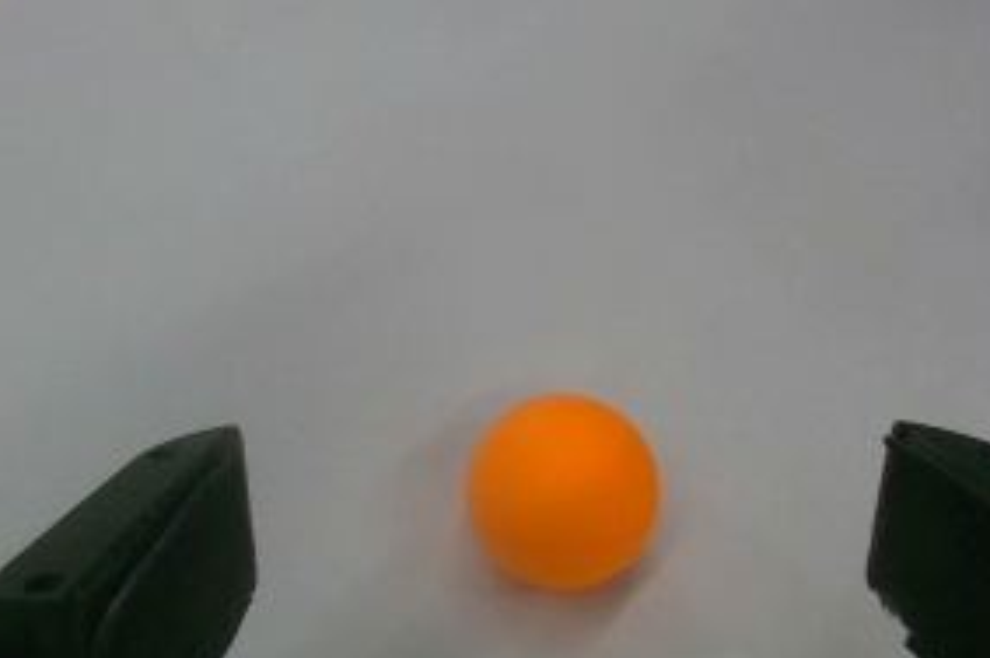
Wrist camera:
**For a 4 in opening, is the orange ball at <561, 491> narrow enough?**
yes

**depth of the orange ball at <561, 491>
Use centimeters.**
14.2 cm

